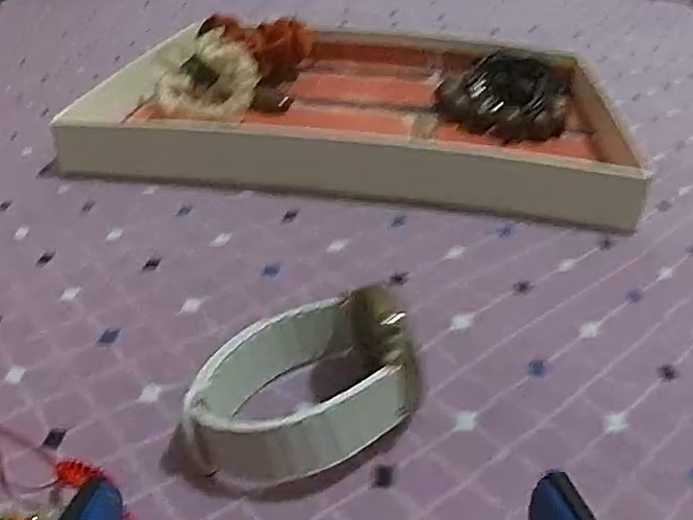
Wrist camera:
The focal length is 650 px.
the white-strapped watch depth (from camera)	17 centimetres.
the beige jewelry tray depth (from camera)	31 centimetres.
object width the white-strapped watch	7 centimetres.
